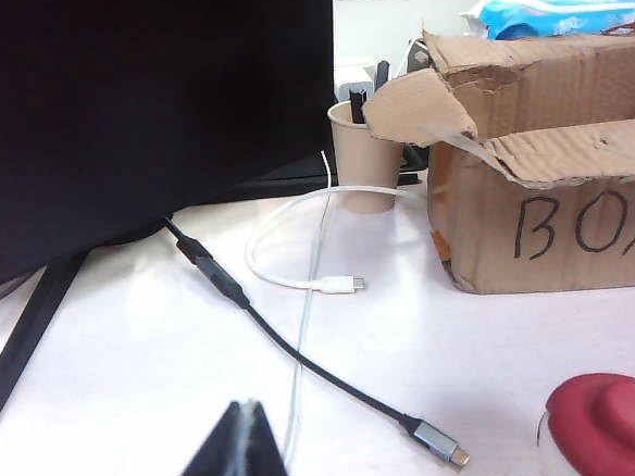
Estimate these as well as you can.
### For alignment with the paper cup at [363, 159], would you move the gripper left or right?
right

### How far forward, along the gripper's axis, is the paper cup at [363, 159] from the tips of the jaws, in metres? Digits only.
0.36

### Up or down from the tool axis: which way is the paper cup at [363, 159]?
down

